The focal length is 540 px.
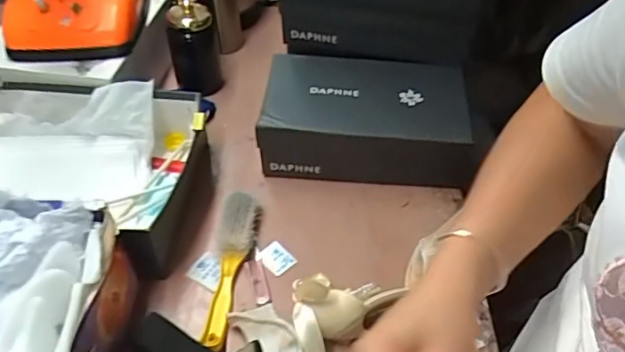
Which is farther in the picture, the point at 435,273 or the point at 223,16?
the point at 223,16

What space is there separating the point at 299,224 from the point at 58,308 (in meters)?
0.327

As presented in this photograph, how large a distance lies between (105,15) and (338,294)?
1.754 feet

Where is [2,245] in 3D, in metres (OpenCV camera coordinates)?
(-0.279, 0.063, 0.499)

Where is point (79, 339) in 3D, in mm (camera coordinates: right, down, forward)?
(-208, 147, 488)

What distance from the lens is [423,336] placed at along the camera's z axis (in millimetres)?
312

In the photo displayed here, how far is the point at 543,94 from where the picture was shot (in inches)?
16.89

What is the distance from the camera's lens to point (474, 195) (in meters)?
0.395

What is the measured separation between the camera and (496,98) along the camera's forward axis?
1.104 meters

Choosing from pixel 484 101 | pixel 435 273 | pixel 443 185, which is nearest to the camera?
pixel 435 273

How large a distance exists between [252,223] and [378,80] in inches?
11.43

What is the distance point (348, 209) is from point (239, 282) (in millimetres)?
188

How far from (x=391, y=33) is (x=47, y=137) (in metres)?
0.513

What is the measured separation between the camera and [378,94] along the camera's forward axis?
78.5 centimetres

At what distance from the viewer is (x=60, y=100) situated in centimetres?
79.9

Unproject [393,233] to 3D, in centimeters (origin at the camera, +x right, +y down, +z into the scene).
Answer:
(11.4, 7.9, 73.9)

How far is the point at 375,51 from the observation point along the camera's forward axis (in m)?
0.851

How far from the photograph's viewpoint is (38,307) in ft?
1.558

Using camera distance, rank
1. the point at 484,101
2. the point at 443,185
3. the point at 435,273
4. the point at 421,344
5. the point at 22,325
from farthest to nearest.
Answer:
the point at 484,101
the point at 443,185
the point at 22,325
the point at 435,273
the point at 421,344

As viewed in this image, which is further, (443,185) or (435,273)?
(443,185)

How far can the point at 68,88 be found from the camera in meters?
0.794

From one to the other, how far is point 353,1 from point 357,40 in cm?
6.5

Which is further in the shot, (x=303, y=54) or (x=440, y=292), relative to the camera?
(x=303, y=54)
